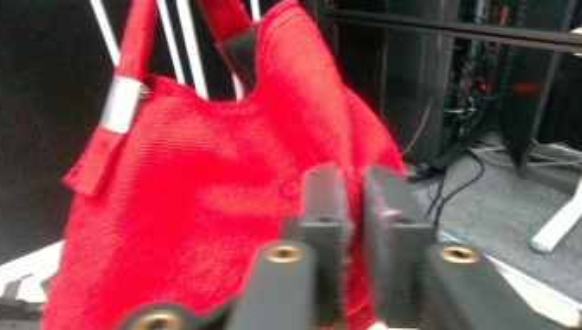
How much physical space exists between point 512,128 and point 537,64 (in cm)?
36.7

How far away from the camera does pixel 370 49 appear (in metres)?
1.527

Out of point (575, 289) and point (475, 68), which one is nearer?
point (575, 289)

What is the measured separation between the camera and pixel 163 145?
14.1 cm

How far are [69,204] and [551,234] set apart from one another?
1.730 metres

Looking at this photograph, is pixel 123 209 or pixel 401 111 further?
pixel 401 111

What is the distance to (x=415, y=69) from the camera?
1558mm

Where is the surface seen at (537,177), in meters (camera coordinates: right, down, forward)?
(1.177, 0.057, 1.714)

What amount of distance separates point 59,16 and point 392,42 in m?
1.163

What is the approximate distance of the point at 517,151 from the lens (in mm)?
1625

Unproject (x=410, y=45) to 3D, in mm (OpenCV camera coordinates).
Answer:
(486, -484, 1517)

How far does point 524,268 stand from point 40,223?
1.649 m

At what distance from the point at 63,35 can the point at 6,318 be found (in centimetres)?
102.0

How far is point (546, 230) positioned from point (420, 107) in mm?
699

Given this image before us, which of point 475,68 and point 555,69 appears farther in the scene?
point 475,68

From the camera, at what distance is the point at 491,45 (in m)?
1.765

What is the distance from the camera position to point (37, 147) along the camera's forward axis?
45.88 inches

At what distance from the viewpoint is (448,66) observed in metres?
1.482

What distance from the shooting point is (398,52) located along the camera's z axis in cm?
155.8

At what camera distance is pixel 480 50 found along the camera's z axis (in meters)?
1.765

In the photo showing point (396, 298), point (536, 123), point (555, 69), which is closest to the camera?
point (396, 298)

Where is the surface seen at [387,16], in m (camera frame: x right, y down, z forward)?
(0.315, -0.481, 1.217)

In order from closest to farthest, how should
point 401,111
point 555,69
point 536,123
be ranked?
point 555,69, point 536,123, point 401,111
